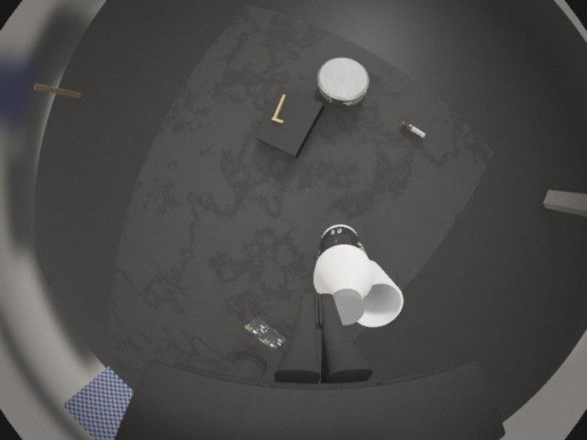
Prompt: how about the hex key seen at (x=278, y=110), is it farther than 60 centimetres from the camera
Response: No.

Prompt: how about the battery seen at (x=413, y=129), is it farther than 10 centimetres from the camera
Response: Yes.

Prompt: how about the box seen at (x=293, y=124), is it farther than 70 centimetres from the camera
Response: No.

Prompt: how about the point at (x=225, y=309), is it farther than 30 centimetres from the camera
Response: Yes.

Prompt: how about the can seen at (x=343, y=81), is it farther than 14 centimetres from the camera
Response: Yes.

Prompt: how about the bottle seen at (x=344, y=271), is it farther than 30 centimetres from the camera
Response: No.

